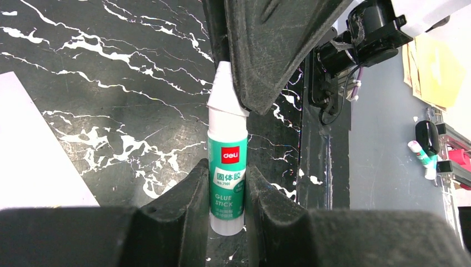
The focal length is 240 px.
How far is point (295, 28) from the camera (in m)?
0.094
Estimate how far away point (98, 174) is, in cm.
23.3
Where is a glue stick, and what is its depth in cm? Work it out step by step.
Position in the image: (228, 133)
Endpoints: (207, 148), (246, 148)
Apparent size = 246 - 207 = 39 px
Actual size ≈ 1.9 cm
Distance = focal length · actual size / apparent size = 240 · 1.9 / 39 = 11.7 cm
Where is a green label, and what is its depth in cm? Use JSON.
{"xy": [228, 153], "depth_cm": 11.2}
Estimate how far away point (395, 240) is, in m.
0.031
